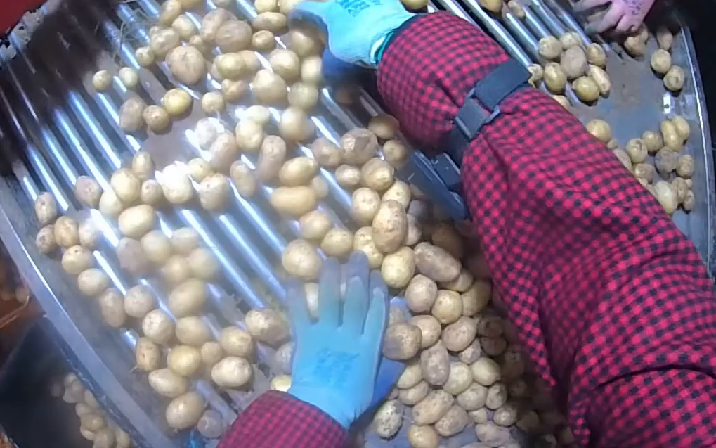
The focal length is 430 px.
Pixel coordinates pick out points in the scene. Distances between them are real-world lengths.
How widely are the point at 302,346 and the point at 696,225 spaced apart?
2.004ft

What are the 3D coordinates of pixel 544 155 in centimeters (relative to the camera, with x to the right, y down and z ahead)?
(11.8, -4.2, 25.2)

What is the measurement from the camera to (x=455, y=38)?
296mm

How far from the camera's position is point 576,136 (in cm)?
25.3

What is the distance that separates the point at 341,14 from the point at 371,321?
30.2cm

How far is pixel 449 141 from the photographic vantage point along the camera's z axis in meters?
0.314

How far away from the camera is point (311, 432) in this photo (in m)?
0.347

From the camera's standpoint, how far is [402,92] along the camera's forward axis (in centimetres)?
31.9

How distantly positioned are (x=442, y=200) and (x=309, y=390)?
21.2 cm

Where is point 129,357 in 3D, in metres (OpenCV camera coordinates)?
(-0.274, 0.164, 0.451)

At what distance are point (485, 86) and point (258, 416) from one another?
0.331 m

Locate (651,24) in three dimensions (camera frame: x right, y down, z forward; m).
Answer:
(0.491, -0.321, 0.531)

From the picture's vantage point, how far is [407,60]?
1.001 feet

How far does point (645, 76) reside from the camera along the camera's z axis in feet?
1.766

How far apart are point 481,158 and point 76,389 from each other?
2.626ft

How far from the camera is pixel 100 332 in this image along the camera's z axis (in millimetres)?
440

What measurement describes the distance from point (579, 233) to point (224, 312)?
379 millimetres

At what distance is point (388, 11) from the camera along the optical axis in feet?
1.168
